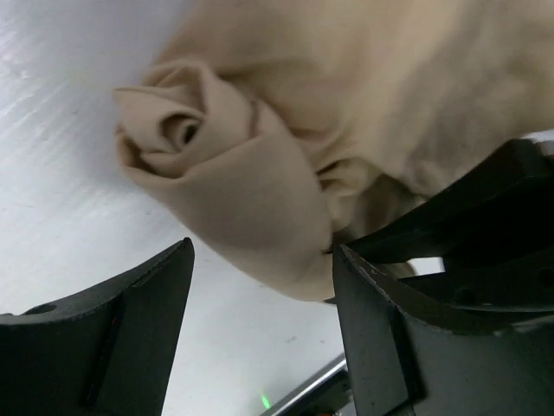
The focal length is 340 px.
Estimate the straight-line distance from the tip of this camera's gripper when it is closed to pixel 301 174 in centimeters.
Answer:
4.1

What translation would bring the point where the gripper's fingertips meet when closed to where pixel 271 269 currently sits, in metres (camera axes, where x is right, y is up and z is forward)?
(0.004, -0.012, 0.020)

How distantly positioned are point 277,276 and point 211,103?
0.299ft

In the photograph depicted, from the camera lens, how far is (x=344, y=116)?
0.171 m

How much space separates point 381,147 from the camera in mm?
188

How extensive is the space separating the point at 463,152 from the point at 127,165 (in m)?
0.204

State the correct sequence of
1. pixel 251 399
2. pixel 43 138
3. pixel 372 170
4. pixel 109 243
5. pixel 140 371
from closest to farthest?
pixel 140 371, pixel 43 138, pixel 109 243, pixel 372 170, pixel 251 399

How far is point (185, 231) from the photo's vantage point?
0.615ft

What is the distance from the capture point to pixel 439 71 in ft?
0.595

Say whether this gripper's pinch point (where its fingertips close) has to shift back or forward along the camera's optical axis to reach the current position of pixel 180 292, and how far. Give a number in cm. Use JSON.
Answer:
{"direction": "back", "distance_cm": 1.9}

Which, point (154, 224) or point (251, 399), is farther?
point (251, 399)

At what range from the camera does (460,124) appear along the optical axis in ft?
0.699

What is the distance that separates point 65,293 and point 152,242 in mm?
53

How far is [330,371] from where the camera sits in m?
0.360

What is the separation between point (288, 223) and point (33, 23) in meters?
0.121

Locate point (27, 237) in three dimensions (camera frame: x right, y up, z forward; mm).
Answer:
(-112, -13, 152)

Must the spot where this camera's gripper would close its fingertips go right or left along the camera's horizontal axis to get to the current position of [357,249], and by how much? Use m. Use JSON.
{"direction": "right", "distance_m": 0.054}

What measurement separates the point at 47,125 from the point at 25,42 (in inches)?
1.14

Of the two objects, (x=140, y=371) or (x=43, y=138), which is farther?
(x=43, y=138)

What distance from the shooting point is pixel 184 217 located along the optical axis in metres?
0.138

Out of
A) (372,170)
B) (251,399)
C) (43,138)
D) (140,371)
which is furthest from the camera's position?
(251,399)

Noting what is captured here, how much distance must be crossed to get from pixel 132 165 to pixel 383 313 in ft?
0.351

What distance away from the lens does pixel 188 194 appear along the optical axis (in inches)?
5.22

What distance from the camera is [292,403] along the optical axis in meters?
0.363

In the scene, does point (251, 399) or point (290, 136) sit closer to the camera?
point (290, 136)

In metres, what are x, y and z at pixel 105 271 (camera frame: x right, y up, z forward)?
(-0.091, -0.033, 0.180)

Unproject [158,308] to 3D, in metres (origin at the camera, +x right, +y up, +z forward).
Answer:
(-0.037, -0.031, 0.108)
